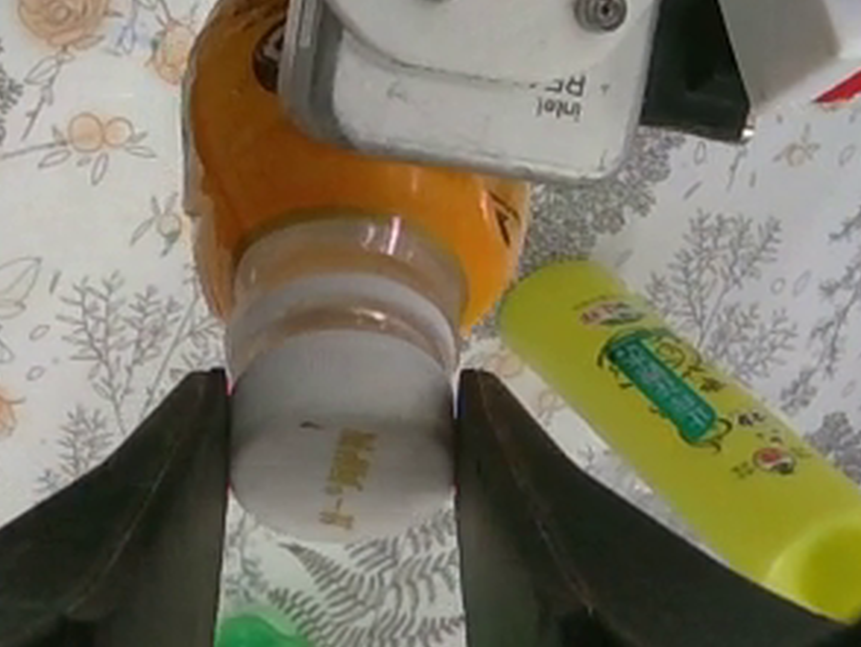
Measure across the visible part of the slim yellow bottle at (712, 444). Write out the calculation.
Real span ≈ 4.0 cm
Endpoints: (665, 500), (753, 398)
Span in the image = sqrt((753 - 665)^2 + (500 - 398)^2) = 135 px
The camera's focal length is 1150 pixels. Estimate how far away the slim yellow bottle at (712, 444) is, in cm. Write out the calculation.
Distance from the camera = focal length * real span / span in the image = 1150 * 4.0 / 135 = 34.1 cm
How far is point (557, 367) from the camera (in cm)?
39.7
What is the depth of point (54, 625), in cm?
6.7
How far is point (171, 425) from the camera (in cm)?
11.6
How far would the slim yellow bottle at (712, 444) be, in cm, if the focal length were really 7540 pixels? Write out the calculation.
Distance from the camera = focal length * real span / span in the image = 7540 * 4.0 / 135 = 223.4 cm
